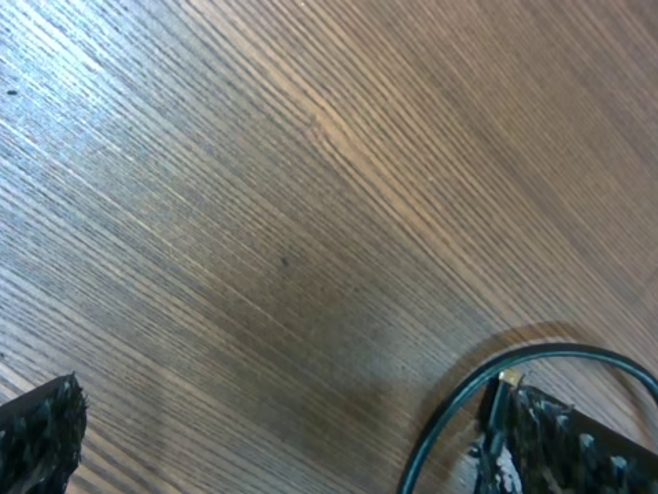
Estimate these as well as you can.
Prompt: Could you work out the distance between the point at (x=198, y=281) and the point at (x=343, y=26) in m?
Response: 0.10

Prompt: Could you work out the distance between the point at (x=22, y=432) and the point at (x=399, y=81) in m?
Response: 0.15

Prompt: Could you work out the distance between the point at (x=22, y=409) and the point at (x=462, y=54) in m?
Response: 0.18

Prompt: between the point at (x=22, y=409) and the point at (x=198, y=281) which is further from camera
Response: point at (x=198, y=281)

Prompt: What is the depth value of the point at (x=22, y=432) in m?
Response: 0.07

